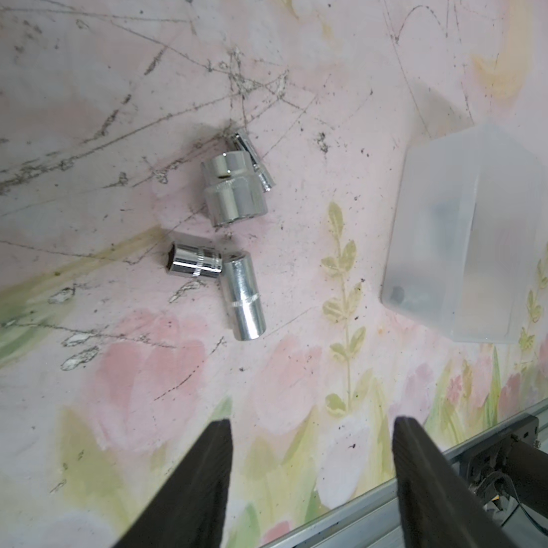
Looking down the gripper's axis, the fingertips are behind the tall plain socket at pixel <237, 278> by 10 cm.
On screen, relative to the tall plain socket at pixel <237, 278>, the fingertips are lower.
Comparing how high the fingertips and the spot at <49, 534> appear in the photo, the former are higher.
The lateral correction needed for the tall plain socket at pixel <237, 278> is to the left.
